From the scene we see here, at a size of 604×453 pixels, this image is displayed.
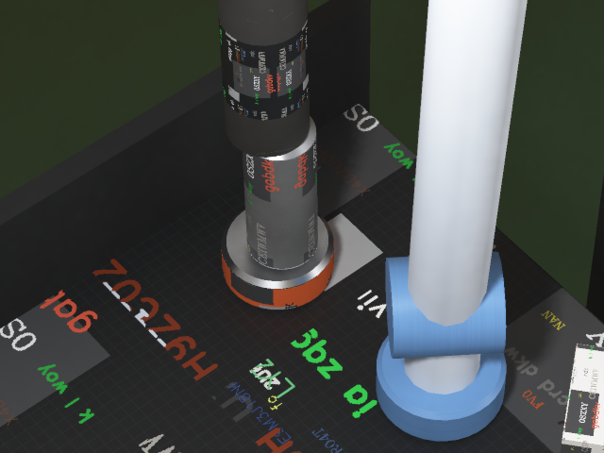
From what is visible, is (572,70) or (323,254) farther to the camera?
(572,70)

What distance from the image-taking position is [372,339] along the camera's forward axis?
1.790 m

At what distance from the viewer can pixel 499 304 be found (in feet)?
5.389

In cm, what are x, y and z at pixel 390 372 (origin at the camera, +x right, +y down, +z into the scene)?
(6.3, 10.5, 172.8)

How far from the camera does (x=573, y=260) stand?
2.752 m

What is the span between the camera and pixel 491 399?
1716 mm

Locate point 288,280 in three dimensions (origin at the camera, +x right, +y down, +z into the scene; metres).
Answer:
(-0.010, 0.040, 1.781)

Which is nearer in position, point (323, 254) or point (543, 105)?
point (323, 254)

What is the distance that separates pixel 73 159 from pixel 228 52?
0.198 meters

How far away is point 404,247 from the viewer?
6.046 feet

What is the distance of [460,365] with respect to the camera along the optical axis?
169.2 cm

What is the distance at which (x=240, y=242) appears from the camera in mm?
1804

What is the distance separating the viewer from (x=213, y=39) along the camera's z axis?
2974 millimetres

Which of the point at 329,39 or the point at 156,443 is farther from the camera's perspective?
the point at 329,39

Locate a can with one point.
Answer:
(282, 205)

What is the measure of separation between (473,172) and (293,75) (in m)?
0.209

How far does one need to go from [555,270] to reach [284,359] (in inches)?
39.84

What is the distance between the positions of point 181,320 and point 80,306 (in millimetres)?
78
